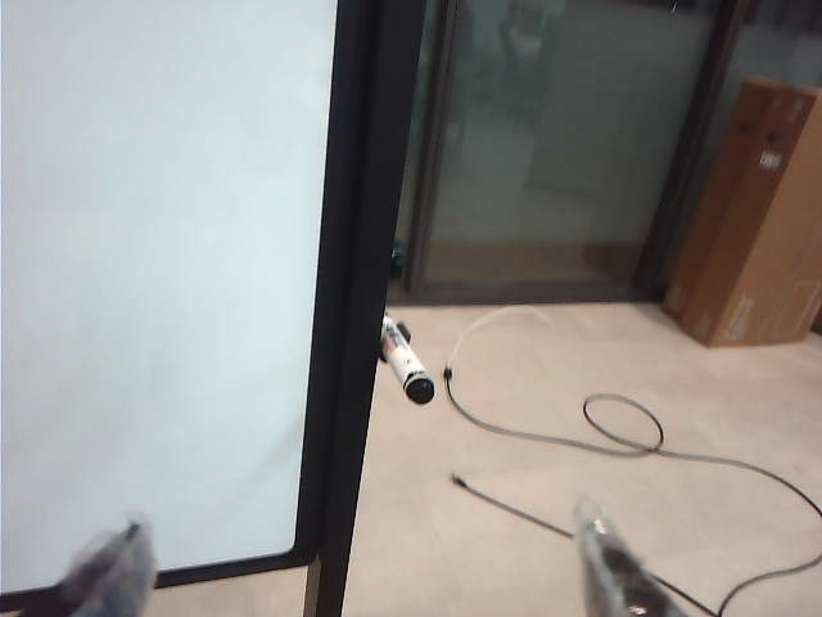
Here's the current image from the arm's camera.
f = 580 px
(1) Does the whiteboard near [167, 122] lie on the left-hand or right-hand side of the gripper? Answer in JSON.
Solution: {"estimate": "left"}
(2) Please tell me how far I should go up or down in the tool frame to center on the whiteboard near [167, 122]. (in mm) Answer in JSON. Use signs: + is up.
Solution: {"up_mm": 16}
(3) With 300 mm more along my pointing direction, would I still be short of the whiteboard near [167, 122]? Answer in JSON.
Solution: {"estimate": false}
